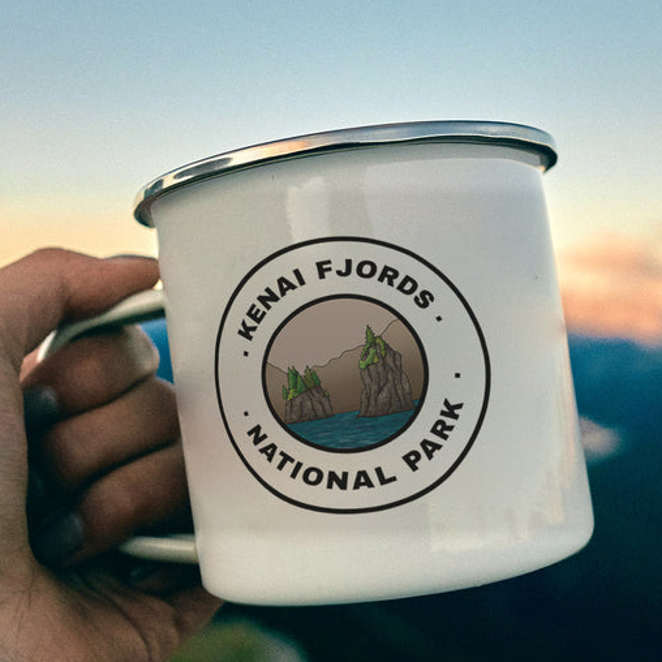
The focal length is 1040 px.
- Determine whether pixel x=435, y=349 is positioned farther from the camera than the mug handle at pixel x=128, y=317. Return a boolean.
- False
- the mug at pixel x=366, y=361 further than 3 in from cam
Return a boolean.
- True
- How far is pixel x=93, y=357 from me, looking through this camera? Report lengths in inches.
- 10 in
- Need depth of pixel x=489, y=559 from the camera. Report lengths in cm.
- 17 cm
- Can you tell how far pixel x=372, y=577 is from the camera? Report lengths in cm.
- 17 cm
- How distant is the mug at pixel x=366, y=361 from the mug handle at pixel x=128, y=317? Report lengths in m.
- 0.07 m
